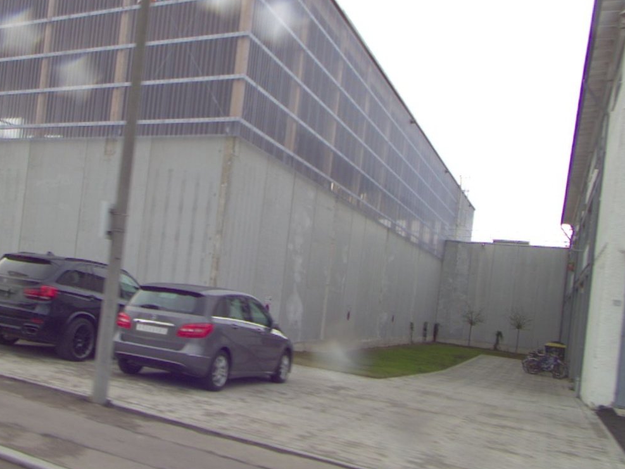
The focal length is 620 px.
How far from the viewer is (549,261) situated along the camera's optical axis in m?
51.4

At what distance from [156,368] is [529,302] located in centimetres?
4640

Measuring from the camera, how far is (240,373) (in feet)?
32.7

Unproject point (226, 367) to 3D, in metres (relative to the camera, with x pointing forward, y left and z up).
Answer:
(9.36, 1.31, -1.96)

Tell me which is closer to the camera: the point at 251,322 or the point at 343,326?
the point at 251,322

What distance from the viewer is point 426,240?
4589 cm

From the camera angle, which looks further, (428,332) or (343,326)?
(428,332)

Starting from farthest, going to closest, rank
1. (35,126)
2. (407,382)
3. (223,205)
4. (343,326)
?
(343,326)
(35,126)
(223,205)
(407,382)

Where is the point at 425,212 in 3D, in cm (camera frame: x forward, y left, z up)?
(4503, -743, 135)

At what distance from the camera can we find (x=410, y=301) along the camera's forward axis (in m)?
43.0

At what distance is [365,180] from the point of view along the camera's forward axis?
30.5 m

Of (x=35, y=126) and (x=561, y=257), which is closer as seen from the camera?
(x=35, y=126)

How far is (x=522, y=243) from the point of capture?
183ft

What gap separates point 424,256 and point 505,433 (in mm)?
36907

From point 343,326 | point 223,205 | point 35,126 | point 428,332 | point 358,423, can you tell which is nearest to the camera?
point 358,423

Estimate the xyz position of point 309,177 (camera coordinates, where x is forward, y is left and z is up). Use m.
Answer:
(23.59, 0.17, 2.00)

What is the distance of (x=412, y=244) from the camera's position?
139 ft

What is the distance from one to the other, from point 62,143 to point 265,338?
43.7ft

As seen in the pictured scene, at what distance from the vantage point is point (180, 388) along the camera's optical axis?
9.00 metres

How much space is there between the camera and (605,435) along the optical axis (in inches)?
445

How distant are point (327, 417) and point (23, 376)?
4.05 metres

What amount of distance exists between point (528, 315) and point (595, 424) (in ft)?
133

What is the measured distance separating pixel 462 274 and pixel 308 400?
4496 cm
